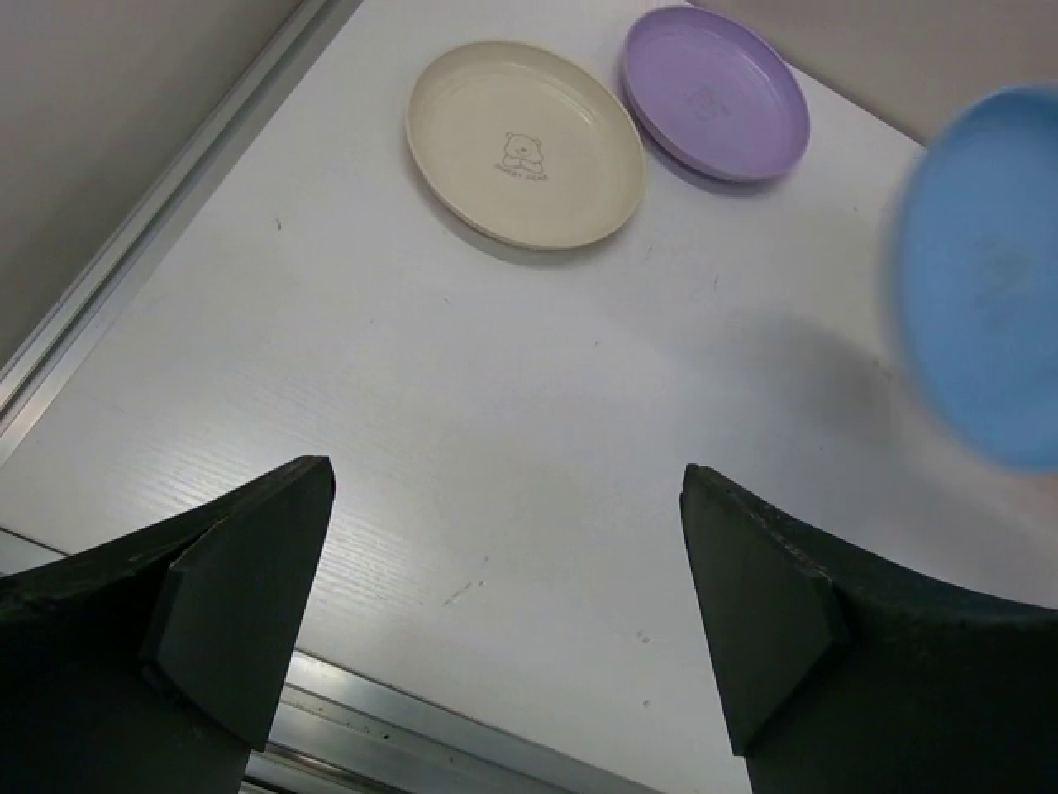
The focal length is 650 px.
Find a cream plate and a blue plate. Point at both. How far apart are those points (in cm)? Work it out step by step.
Cream plate: pixel (526, 144), depth ≈ 53.0 cm
Blue plate: pixel (984, 298), depth ≈ 34.0 cm
Difference in the image plane ≈ 28.9 cm
Depth difference = 53.0 - 34.0 = 19.0 cm
Straight-line distance = √(difference in the image plane² + depth difference²) = √(28.9² + 19.0²) = 34.6 cm
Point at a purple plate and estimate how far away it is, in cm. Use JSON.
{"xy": [714, 91], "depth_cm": 62.6}
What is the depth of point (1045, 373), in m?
0.339
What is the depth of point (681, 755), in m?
0.410
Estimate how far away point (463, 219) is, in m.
0.474
